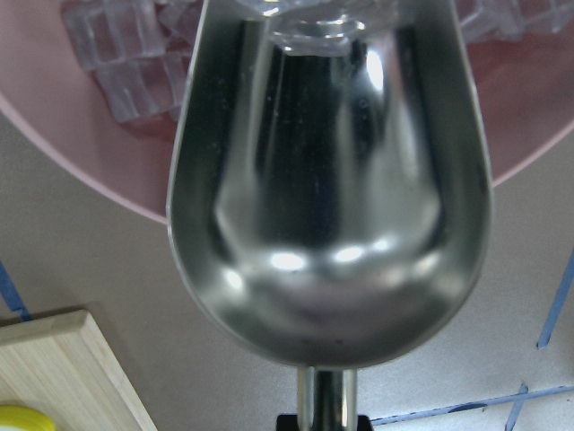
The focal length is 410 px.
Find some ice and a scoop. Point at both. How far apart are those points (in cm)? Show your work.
Ice: pixel (110, 30), depth ≈ 14.0 cm
Scoop: pixel (329, 193), depth ≈ 13.0 cm
Offset in the image plane ≈ 9.2 cm
Depth offset = 14.0 - 13.0 = 1.0 cm
Straight-line distance = sqrt(offset in the image plane^2 + depth offset^2) = sqrt(9.2^2 + 1.0^2) = 9.3 cm
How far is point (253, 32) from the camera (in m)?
0.13
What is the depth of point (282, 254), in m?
0.13
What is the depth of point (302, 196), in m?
0.13
